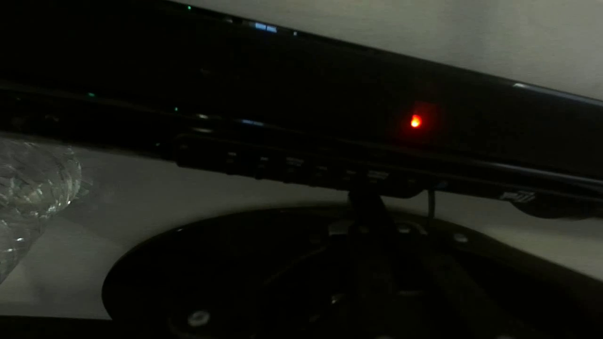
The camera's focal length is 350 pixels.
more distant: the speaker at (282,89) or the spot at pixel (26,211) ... the spot at pixel (26,211)
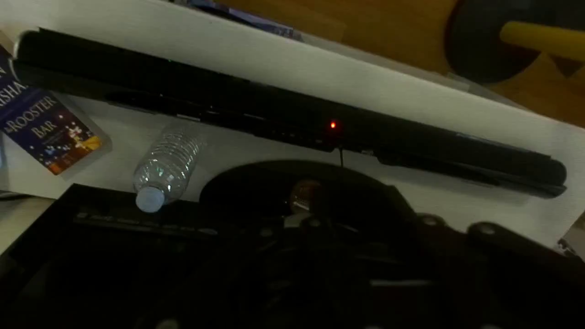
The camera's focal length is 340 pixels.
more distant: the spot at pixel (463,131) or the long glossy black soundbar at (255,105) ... the spot at pixel (463,131)
